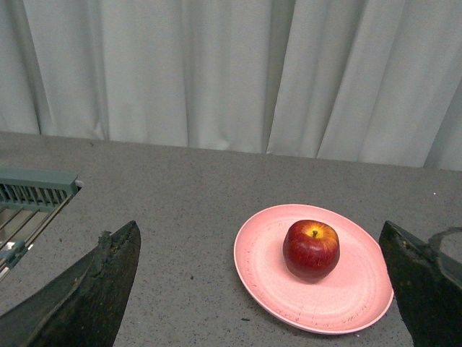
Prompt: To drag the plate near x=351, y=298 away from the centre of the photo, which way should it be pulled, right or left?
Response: right

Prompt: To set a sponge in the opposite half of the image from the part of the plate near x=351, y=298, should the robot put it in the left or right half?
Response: left

